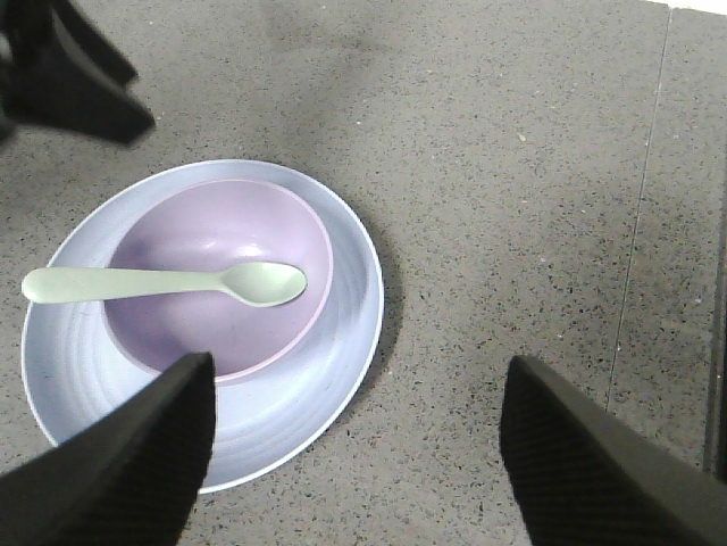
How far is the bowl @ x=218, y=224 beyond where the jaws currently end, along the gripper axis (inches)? 10.4
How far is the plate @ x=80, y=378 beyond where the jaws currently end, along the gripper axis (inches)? 7.6
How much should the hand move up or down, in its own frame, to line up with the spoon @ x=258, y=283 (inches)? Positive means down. 3.0
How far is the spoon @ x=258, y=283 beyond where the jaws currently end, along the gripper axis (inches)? 9.1
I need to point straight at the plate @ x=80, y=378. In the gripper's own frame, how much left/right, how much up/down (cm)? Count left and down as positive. (16.9, 12.1)
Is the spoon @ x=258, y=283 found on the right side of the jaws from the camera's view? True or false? false
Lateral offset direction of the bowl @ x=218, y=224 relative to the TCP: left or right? left
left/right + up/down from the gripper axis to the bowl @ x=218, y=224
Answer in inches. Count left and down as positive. (3.8, 1.8)
